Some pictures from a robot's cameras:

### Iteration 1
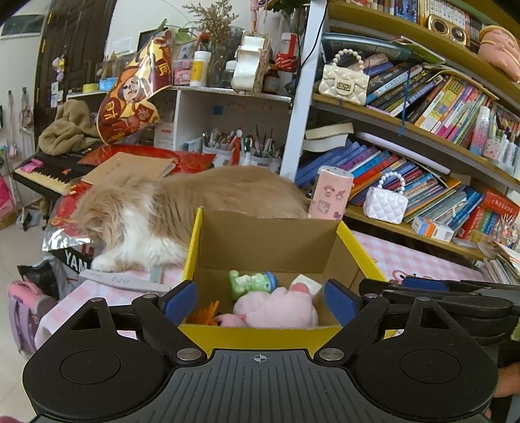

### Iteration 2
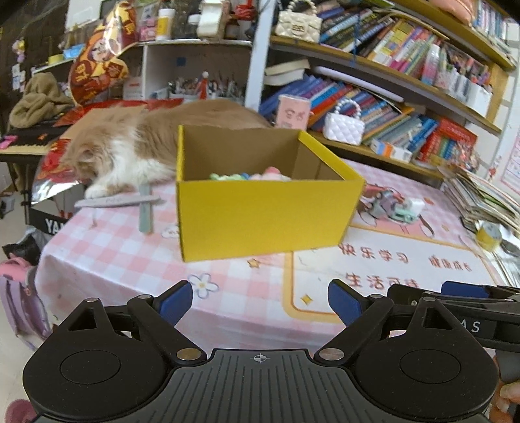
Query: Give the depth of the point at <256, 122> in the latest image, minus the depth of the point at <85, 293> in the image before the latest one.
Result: 26.4 centimetres
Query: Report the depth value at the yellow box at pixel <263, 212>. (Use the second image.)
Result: about 27.2 centimetres
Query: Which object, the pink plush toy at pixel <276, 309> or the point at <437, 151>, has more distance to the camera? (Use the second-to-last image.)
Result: the point at <437, 151>
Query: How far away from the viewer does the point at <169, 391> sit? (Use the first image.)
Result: about 4.4 centimetres
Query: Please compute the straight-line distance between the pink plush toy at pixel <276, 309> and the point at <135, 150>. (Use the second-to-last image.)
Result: about 70.9 centimetres
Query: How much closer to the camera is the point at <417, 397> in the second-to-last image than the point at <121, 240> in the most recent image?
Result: 26.3 centimetres
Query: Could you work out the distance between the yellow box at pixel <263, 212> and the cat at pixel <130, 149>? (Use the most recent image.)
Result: about 29.6 centimetres
